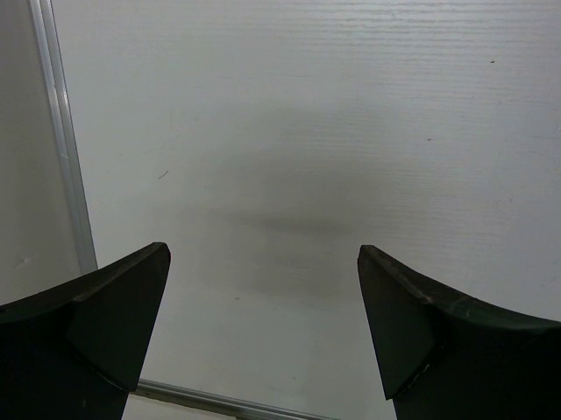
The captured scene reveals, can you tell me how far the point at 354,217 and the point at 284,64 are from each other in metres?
0.13

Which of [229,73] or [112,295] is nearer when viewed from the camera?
[112,295]

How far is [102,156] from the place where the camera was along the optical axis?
1.039 ft

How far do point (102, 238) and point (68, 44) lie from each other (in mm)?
180

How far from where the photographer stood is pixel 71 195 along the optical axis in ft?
1.14

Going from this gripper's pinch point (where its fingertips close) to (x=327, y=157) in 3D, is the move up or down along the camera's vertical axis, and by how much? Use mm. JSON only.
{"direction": "up", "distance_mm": 60}

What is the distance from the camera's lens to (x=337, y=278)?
305 mm

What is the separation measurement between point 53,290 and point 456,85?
0.26 metres

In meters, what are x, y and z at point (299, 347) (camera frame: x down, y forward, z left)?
(0.134, 0.340, -0.025)

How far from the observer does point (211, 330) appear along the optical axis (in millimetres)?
358

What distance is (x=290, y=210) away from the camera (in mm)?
293

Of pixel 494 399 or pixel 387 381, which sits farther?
pixel 387 381

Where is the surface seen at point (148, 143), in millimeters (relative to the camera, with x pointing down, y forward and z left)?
(-62, 301, 110)

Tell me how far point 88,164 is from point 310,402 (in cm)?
33.0

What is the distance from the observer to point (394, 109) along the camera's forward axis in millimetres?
248

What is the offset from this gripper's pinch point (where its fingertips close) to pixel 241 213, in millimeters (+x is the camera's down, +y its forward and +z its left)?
(-17, 154, 23)

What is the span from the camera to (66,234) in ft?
1.21

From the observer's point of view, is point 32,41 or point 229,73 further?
point 32,41

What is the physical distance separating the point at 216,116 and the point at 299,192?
9.1 cm

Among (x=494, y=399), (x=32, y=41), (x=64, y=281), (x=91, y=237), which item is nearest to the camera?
(x=494, y=399)

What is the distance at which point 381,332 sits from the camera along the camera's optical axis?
0.12m

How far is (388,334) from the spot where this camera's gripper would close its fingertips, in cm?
6.2

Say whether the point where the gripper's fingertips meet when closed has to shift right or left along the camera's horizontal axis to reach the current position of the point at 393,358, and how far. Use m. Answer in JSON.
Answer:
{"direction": "right", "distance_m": 0.042}

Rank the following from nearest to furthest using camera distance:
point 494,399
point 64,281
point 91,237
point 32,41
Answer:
point 494,399 < point 32,41 < point 91,237 < point 64,281

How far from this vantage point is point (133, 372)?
0.12 m

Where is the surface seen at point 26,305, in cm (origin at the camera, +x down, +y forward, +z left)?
(2.2, 8.0, 5.8)

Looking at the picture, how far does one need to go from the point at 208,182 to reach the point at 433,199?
0.606 ft
